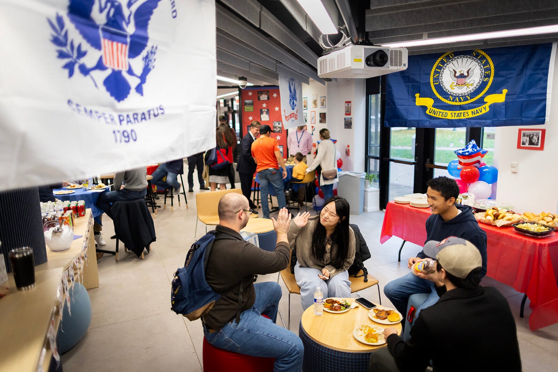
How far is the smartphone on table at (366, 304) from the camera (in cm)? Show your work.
Edge pixels: (357, 298), (373, 307)
Actual span ≈ 13.7 cm
Span in the image = √((373 − 357)² + (307 − 298)²) = 18 px
Focal length ≈ 370 px
Distance from the camera = focal length × actual span ÷ span in the image = 370 × 13.7 ÷ 18 = 281.6 cm
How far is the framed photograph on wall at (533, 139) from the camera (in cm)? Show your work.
Edge pixels: (517, 139), (544, 139)
Actual span ≈ 31.4 cm
Span in the image = 544 − 517 = 27 px
Distance from the camera = focal length × actual span ÷ span in the image = 370 × 31.4 ÷ 27 = 430.3 cm
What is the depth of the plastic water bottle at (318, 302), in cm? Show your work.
Edge pixels: (318, 286), (318, 315)
Actual span ≈ 20.5 cm
Span in the image = 315 − 286 = 29 px
Distance from the camera = focal length × actual span ÷ span in the image = 370 × 20.5 ÷ 29 = 261.6 cm
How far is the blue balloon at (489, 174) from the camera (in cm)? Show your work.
Edge pixels: (479, 174), (497, 174)
Actual span ≈ 23.0 cm
Span in the image = 497 − 479 = 18 px
Distance from the camera = focal length × actual span ÷ span in the image = 370 × 23.0 ÷ 18 = 472.8 cm
